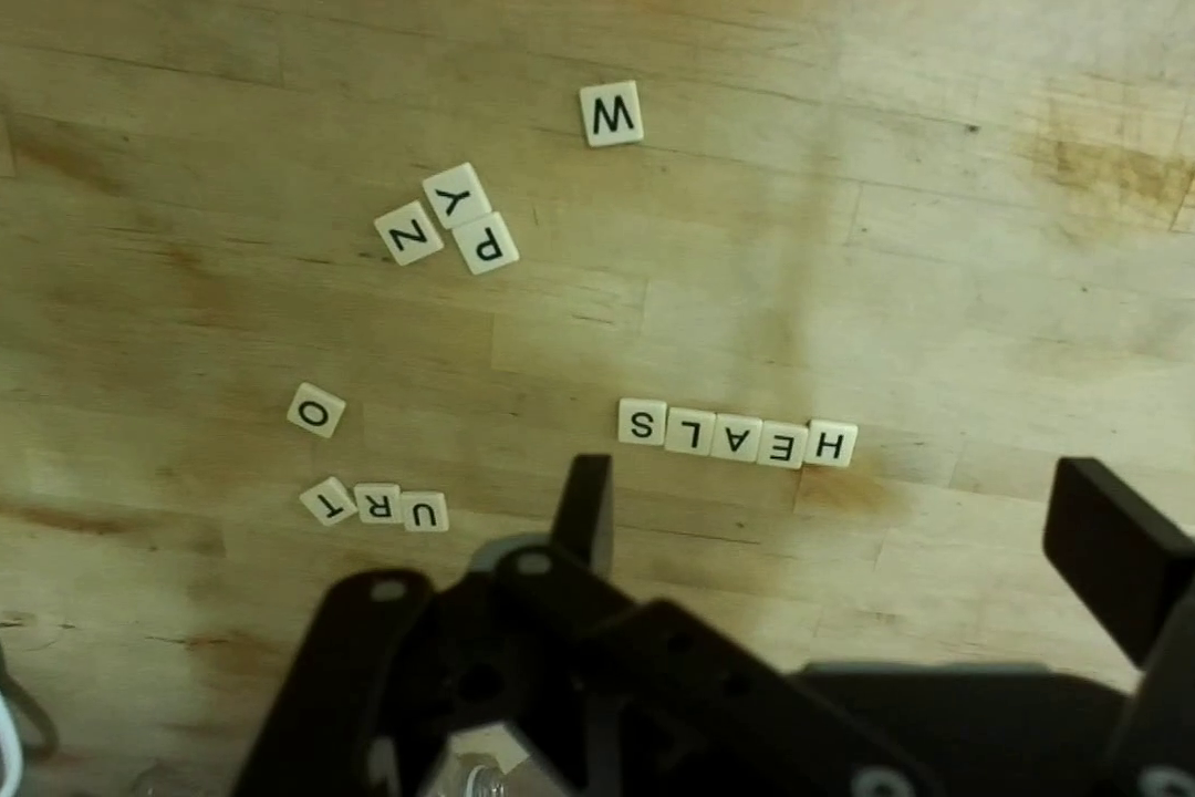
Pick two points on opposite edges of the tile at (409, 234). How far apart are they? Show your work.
True span ~ 1.8 cm
Opposite edges: (395, 209), (421, 257)
Apparent span = sqrt((421 - 395)**2 + (257 - 209)**2) = 55 px
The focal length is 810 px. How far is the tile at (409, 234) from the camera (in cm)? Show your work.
Depth = focal length * true span / apparent span = 810 * 1.8 / 55 = 26.5 cm
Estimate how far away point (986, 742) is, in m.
0.085
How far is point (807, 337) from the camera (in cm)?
30.7
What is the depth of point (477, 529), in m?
0.355
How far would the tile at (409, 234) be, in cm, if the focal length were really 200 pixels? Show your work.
Depth = focal length * true span / apparent span = 200 * 1.8 / 55 = 6.5 cm
